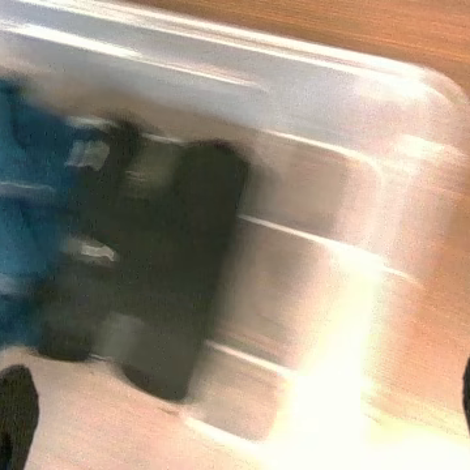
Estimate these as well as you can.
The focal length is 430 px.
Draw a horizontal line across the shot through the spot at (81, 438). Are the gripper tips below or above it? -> above
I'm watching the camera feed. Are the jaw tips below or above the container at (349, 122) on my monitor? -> below
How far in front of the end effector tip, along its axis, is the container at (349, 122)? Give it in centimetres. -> 25.3
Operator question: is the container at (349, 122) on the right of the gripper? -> yes
